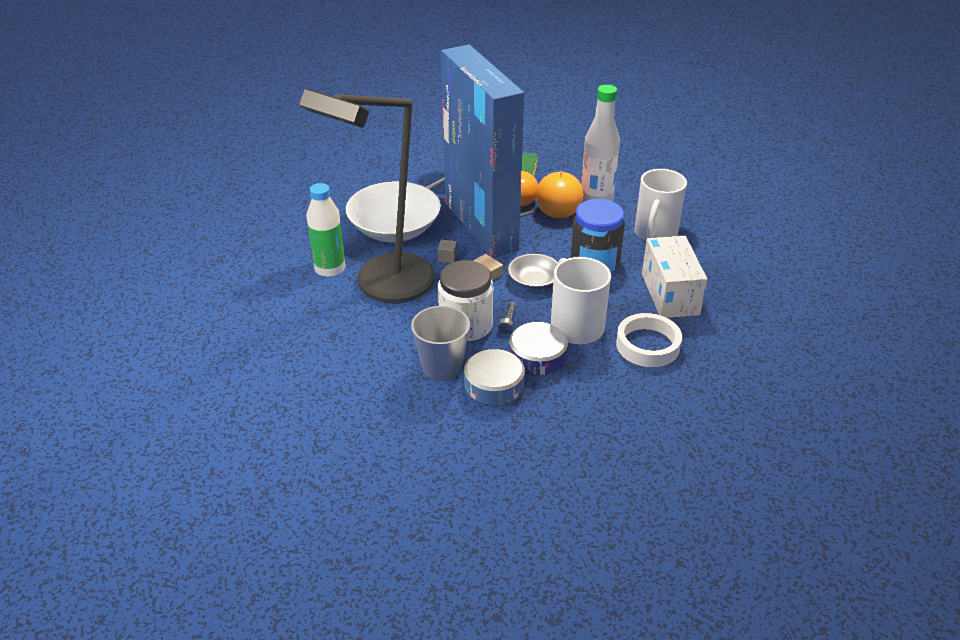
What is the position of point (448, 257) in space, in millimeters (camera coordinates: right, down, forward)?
(-52, -104, 1512)

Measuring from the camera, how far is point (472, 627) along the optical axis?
100.7cm

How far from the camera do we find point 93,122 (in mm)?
1892

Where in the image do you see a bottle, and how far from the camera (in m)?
[601,149], 1.541 m

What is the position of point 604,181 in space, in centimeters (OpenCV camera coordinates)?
(21.7, -24.1, 158.2)

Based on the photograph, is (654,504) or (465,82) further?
(465,82)

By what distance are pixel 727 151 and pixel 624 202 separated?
292mm

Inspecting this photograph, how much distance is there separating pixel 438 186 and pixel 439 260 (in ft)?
0.780

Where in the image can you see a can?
(494,377)

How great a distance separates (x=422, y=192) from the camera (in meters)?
1.614

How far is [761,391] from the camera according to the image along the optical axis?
1289 millimetres

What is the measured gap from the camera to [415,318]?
1.284 meters

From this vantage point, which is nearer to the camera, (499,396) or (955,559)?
(955,559)

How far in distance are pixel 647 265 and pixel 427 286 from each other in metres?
0.355

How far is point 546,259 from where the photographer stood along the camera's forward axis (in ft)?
4.916

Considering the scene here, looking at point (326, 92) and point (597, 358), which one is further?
point (326, 92)

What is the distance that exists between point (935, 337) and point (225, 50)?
5.441 feet

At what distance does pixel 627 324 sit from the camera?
53.77 inches

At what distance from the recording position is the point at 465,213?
1582 mm
